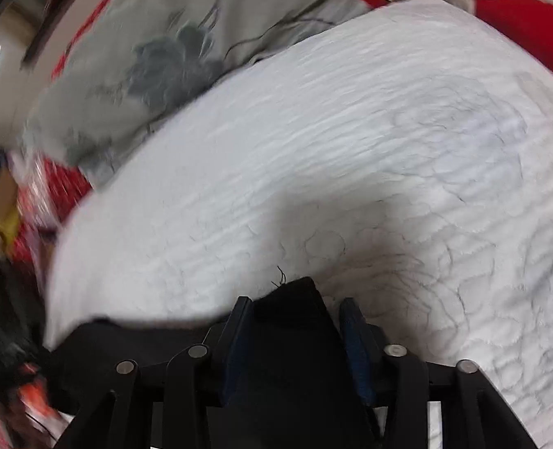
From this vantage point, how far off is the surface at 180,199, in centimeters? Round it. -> 24cm
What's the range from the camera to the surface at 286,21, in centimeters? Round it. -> 26cm
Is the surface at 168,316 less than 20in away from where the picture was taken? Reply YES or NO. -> YES
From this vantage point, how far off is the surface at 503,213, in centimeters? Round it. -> 10cm
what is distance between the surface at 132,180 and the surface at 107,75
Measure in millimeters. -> 179mm
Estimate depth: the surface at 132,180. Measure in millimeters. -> 348mm
